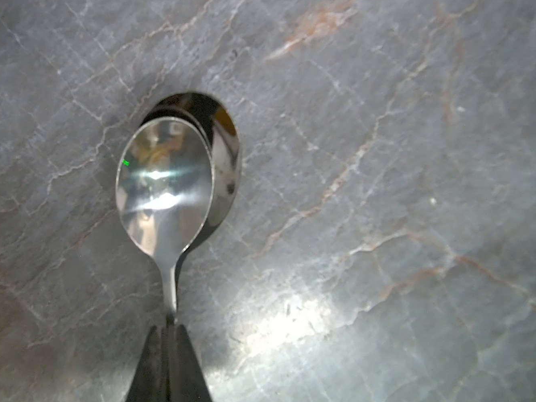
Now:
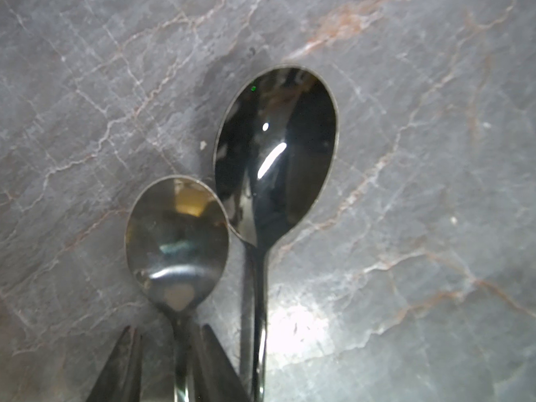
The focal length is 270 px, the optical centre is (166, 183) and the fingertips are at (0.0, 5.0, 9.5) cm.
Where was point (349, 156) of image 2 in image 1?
[331, 146]
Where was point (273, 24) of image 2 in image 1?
[253, 26]
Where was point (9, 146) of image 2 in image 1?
[14, 156]
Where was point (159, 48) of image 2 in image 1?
[148, 56]
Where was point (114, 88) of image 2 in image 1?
[107, 96]
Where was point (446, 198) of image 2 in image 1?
[424, 180]
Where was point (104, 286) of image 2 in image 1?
[108, 280]
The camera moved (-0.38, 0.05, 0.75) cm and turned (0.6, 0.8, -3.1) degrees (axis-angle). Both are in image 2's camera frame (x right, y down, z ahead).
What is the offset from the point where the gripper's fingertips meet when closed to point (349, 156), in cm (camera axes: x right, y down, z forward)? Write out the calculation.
In image 1: (331, 146)
Lens distortion: small
With the camera's turn undone = (331, 146) rotated by (-0.6, -0.8, 3.1) degrees = (327, 158)
Parallax in x = 327 − 349 = -22 px
Pixels from centre = 327 − 166 = 161 px
Depth = (focal length × move right − pixels from centre × move ahead) ÷ parallax = (270 × (-0.38) − 161 × 0.75) ÷ (-22) = (-102.6 − 120.75) ÷ (-22) = -223.35 ÷ (-22) = 10.2 cm
Right of the camera = (x − centre x) × depth ÷ focal length = (349 − 166) × 10.2 ÷ 270 = 6.9 cm
Down from the camera = (y − centre y) × depth ÷ focal length = (156 − 183) × 10.2 ÷ 270 = -1.0 cm
Offset = (right, down, depth) − fingertips = (6.9, -1.0, 10.2) − (0.0, 5.0, 9.5) = (6.9, -6.0, 0.7) cm
Would the fingertips close on that exact spot? no
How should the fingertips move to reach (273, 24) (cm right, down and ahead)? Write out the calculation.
In image 1: (253, 26)
Lens distortion: small
With the camera's turn undone = (253, 26) rotated by (-0.6, -0.8, 3.1) degrees = (257, 35)
Parallax in x = 257 − 273 = -16 px
Pixels from centre = 257 − 166 = 91 px
Depth = (focal length × move right − pixels from centre × move ahead) ÷ parallax = (270 × (-0.38) − 91 × 0.75) ÷ (-16) = (-102.6 − 68.25) ÷ (-16) = -170.85 ÷ (-16) = 10.7 cm
Right of the camera ≈ 4.3 cm
Down from the camera ≈ -5.9 cm
Offset = (right, down, depth) − fingertips = (4.3, -5.9, 10.7) − (0.0, 5.0, 9.5) = (4.3, -10.9, 1.2) cm
Would the fingertips close on that exact spot? no
